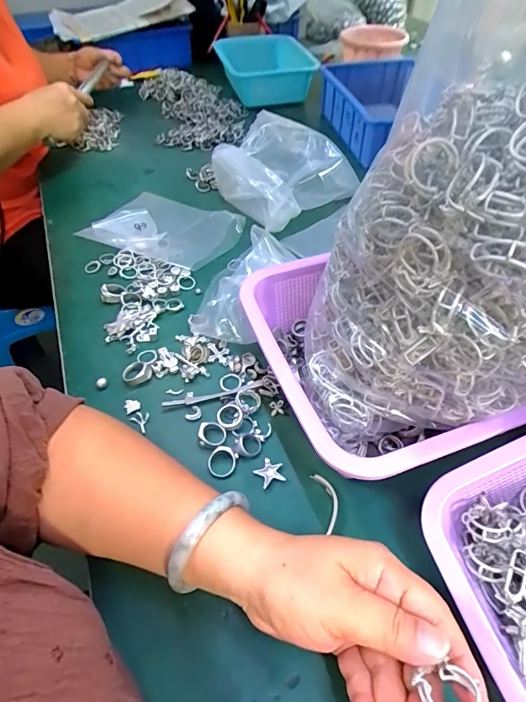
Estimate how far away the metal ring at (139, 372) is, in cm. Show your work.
Endpoints: (122, 374), (152, 374)
Real size: about 3.0 cm
Apparent size = 152 - 122 = 30 px
Focal length: about 410 px
Distance from the camera = focal length * real size / apparent size = 410 * 3.0 / 30 = 41.0 cm
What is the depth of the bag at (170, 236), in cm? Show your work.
Endpoints: (74, 234), (245, 219)
Real size: about 23.7 cm
Apparent size = sqrt((245 - 74)^2 + (234 - 219)^2) = 172 px
Distance from the camera = focal length * real size / apparent size = 410 * 23.7 / 172 = 56.5 cm
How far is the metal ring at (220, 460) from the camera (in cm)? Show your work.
Endpoints: (222, 445), (222, 479)
Real size: about 2.9 cm
Apparent size = 479 - 445 = 34 px
Distance from the camera = focal length * real size / apparent size = 410 * 2.9 / 34 = 35.0 cm
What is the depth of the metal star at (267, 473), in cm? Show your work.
Endpoints: (265, 457), (281, 481)
Real size: about 2.4 cm
Apparent size = sqrt((281 - 265)^2 + (481 - 457)^2) = 29 px
Distance from the camera = focal length * real size / apparent size = 410 * 2.4 / 29 = 33.9 cm
